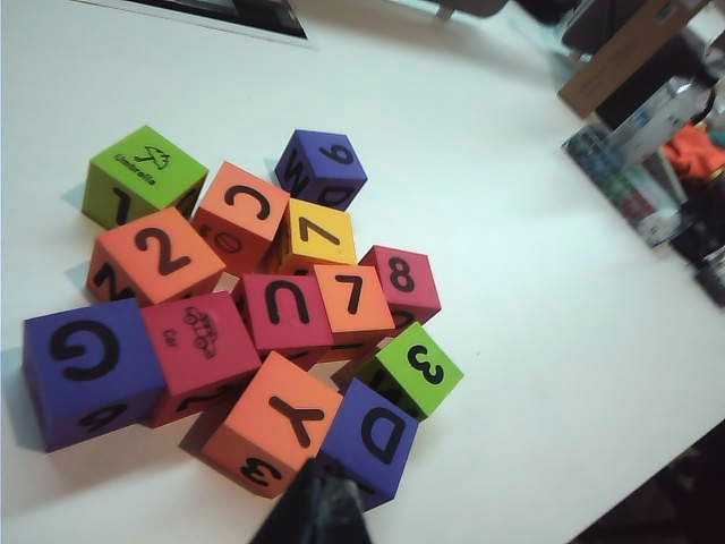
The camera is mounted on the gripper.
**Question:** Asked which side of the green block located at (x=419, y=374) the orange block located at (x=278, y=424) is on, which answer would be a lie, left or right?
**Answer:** Right.

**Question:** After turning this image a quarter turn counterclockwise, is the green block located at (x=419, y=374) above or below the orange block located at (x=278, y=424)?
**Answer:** Above.

